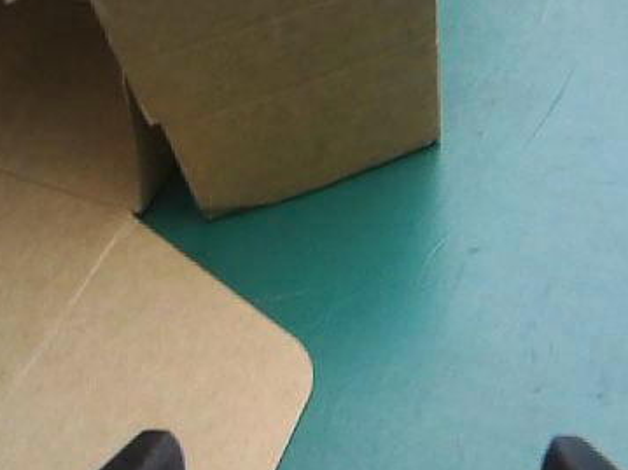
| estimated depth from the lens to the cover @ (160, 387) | 300 millimeters. |
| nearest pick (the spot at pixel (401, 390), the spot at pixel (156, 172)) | The spot at pixel (401, 390). |
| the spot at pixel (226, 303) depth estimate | 316 millimeters. |
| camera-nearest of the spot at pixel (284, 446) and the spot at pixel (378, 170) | The spot at pixel (284, 446). |
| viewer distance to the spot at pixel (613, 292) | 302 millimeters. |
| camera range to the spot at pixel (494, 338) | 298 millimeters. |
